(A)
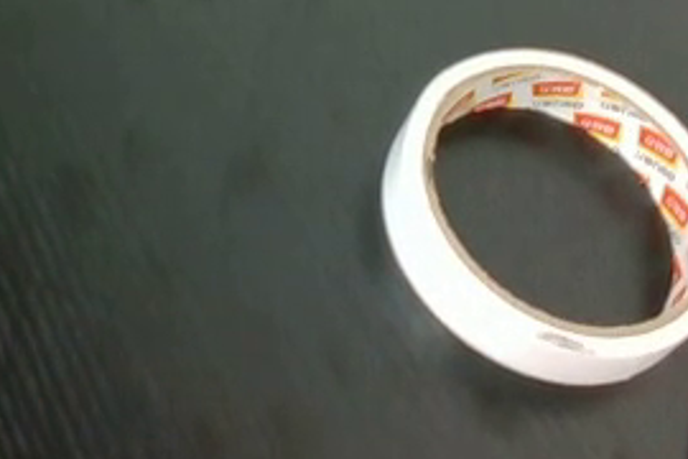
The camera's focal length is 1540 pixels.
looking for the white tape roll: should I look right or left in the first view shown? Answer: Right.
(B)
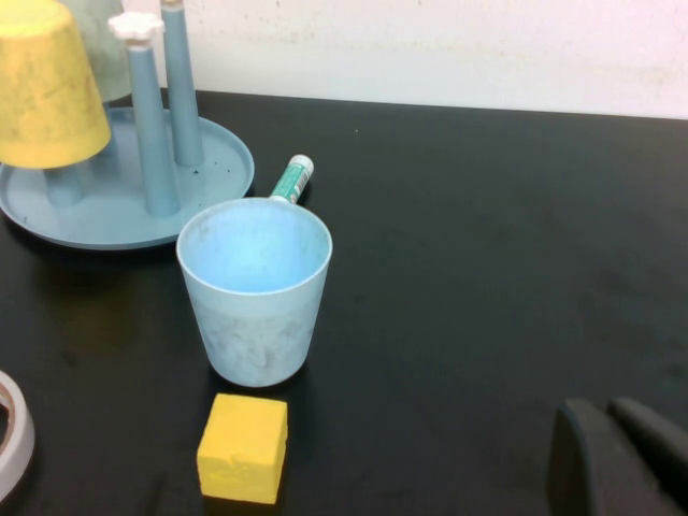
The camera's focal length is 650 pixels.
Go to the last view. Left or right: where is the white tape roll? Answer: Left.
